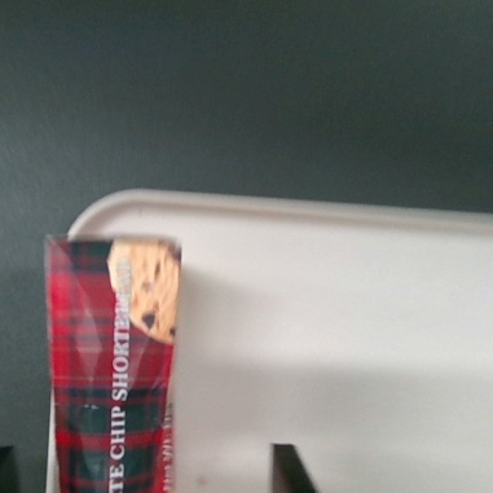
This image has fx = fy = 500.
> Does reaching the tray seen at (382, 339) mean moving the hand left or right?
Right
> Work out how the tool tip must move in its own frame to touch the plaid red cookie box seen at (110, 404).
Left: 6 mm, up: 26 mm, back: 23 mm
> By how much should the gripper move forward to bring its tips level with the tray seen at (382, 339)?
85 mm
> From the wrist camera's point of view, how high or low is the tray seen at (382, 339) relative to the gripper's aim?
Up: 15 mm
